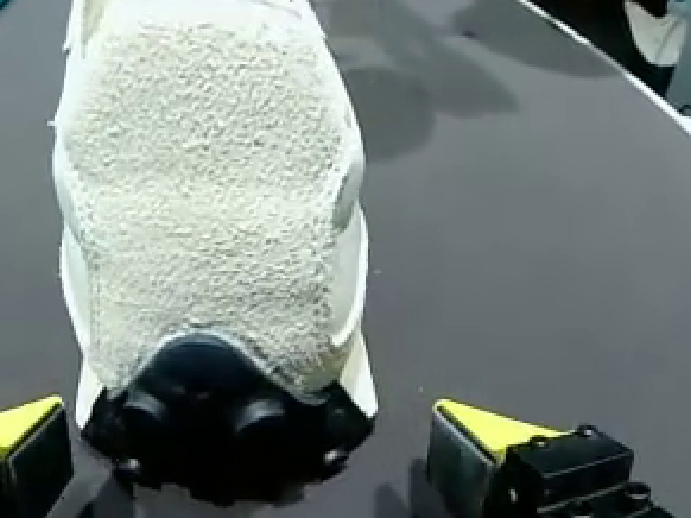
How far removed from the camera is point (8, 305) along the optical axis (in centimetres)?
16.6

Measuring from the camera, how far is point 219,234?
98 mm

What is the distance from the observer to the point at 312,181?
4.08 inches

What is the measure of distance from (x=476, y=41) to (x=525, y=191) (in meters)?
0.209

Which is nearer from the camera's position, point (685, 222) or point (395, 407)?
point (395, 407)

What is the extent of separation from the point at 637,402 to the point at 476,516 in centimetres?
11.7

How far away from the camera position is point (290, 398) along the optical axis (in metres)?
0.107

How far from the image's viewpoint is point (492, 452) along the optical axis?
3.28 inches

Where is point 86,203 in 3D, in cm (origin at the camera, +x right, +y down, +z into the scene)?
(-5.3, -1.1, 9.4)

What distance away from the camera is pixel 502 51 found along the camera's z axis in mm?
384

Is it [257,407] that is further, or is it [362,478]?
[362,478]

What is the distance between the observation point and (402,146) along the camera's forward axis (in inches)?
10.36

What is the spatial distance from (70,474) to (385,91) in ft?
0.904

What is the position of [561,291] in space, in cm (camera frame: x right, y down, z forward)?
(9.3, 1.4, 20.1)

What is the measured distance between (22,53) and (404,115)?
1.040 ft

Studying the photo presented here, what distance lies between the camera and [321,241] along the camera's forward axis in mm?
104

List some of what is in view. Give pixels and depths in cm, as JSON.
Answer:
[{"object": "shoe", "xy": [212, 148], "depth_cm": 9.7}]

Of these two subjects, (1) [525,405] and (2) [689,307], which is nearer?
(1) [525,405]
